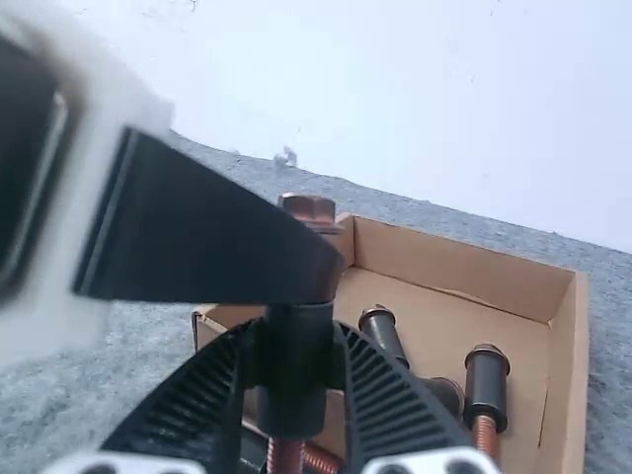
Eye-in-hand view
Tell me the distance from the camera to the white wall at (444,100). Roughly 16.3 inches
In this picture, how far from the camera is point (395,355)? Roughly 8.2 inches
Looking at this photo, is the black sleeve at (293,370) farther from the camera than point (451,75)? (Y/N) N
